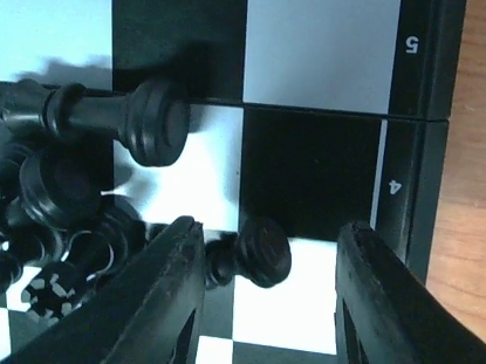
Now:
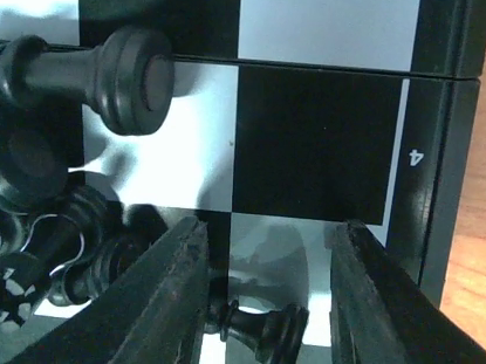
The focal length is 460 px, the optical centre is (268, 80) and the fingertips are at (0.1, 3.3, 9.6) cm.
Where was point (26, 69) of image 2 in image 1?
[71, 111]
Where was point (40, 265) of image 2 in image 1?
[77, 272]
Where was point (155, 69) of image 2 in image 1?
[174, 112]
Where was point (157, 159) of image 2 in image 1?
[176, 186]
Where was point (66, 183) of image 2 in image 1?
[99, 204]
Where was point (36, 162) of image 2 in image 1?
[76, 186]
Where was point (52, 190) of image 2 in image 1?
[88, 210]
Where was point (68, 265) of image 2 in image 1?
[99, 274]
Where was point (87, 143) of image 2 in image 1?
[116, 171]
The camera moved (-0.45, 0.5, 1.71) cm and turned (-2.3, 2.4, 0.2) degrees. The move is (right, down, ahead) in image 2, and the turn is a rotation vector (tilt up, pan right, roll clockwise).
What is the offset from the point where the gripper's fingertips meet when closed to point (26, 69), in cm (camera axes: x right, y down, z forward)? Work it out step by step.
Same point in image 1: (71, 111)
Lens distortion: small
With the camera's turn undone = (71, 111) rotated by (2.3, -2.4, -0.2) degrees = (48, 94)
Shift in y = 94 − 69 = 25 px
Pixels from centre = 94 − 80 = 14 px
Depth = (focal length × move down − pixels from centre × move ahead) / shift = (460 × 0.5 − 14 × 1.71) / 25 = (230 − 23.94) / 25 = 206.06 / 25 = 8.2 cm
Right of the camera = (x − centre x) × depth / focal length = (26 − 268) × 8.2 / 460 = -4.3 cm
Down from the camera = (y − centre y) × depth / focal length = (69 − 80) × 8.2 / 460 = -0.2 cm
Offset = (right, down, depth) − fingertips = (-4.3, -0.2, 8.2) − (0.1, 3.3, 9.6) = (-4.4, -3.5, -1.4) cm
If I closed now, would that point be between the fingertips? no
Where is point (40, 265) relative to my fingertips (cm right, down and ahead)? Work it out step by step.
Same point in image 1: (77, 272)
Lens distortion: small
With the camera's turn undone = (77, 272) rotated by (2.3, -2.4, -0.2) degrees = (58, 255)
Shift in x = 58 − 40 = 18 px
Pixels from centre = 58 − 268 = -210 px
Depth = (focal length × move right − pixels from centre × move ahead) / shift = (460 × (-0.45) − (-210) × 1.71) / 18 = (-207 − (-359.1)) / 18 = 152.1 / 18 = 8.4 cm
Right of the camera = (x − centre x) × depth / focal length = (40 − 268) × 8.4 / 460 = -4.2 cm
Down from the camera = (y − centre y) × depth / focal length = (265 − 80) × 8.4 / 460 = 3.4 cm
Offset = (right, down, depth) − fingertips = (-4.2, 3.4, 8.4) − (0.1, 3.3, 9.6) = (-4.3, 0.1, -1.2) cm
If I closed now, would that point be between the fingertips? maybe
